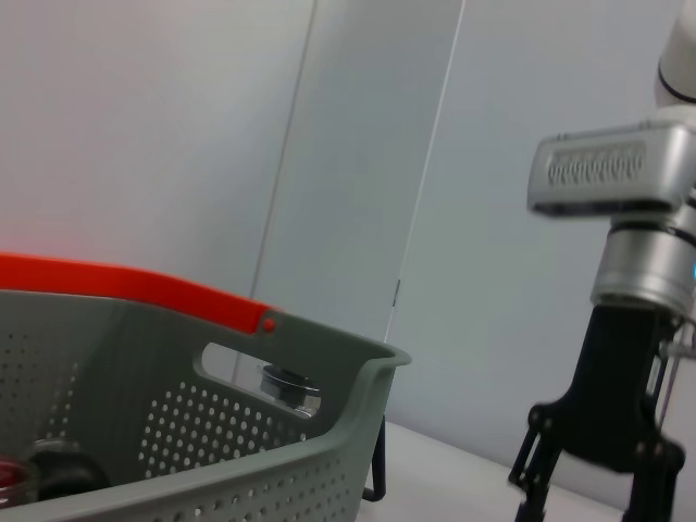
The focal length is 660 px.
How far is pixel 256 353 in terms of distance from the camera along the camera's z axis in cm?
46.8

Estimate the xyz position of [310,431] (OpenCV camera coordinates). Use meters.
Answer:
(-0.020, 0.110, 0.438)

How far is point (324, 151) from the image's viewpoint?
2.444 feet

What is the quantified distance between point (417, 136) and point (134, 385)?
59.9 cm

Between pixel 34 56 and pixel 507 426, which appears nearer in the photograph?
pixel 34 56

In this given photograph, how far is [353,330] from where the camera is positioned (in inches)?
36.09

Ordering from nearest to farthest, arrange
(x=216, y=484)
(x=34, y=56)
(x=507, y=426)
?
(x=216, y=484) → (x=34, y=56) → (x=507, y=426)

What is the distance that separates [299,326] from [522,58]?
2.196 feet

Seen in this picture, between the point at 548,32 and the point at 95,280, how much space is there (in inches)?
28.91

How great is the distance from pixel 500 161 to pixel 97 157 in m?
0.625

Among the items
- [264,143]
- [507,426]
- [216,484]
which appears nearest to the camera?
[216,484]

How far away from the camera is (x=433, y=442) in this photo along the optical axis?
940 mm

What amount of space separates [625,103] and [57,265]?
2.425ft

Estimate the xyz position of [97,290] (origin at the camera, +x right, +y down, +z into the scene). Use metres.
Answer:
(-0.177, 0.019, 0.485)

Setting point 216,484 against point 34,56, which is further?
point 34,56

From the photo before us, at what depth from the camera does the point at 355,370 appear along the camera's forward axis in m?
0.417

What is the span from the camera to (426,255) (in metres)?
1.003

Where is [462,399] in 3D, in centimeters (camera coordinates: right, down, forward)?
(17.5, 19.4, 95.5)

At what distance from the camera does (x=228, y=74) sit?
0.586m

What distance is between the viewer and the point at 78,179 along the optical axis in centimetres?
48.1

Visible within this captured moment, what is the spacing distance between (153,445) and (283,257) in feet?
0.913

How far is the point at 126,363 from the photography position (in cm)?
49.9

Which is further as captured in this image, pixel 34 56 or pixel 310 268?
pixel 310 268
